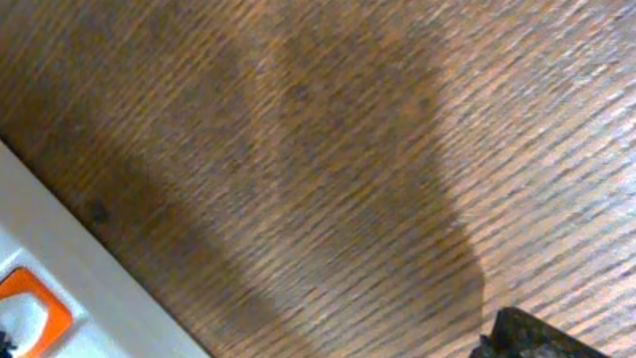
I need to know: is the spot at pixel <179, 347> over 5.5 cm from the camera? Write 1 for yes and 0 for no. 1
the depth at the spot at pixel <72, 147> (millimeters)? The camera sees the spot at pixel <72, 147> at a depth of 107 mm.
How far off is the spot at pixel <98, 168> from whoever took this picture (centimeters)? The spot at pixel <98, 168> sits 10.9 cm from the camera.
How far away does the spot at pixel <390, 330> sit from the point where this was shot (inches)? From the lens, the spot at pixel <390, 330> is about 4.5 in away.
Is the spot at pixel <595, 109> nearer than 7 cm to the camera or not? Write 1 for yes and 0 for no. 0
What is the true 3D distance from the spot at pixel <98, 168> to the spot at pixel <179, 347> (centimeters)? The Euclidean distance from the spot at pixel <98, 168> to the spot at pixel <179, 347> measures 4.3 cm.
